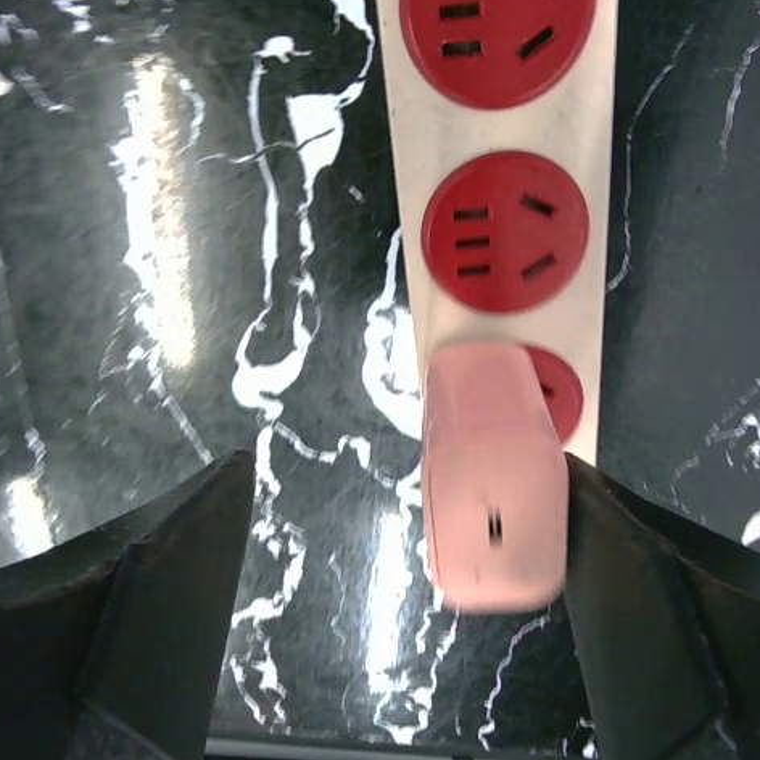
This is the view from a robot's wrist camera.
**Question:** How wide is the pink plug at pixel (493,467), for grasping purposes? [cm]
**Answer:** approximately 2.7 centimeters

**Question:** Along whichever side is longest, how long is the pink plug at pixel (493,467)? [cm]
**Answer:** approximately 5.9 centimeters

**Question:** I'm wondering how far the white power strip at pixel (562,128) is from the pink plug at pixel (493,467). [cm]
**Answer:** approximately 7.0 centimeters

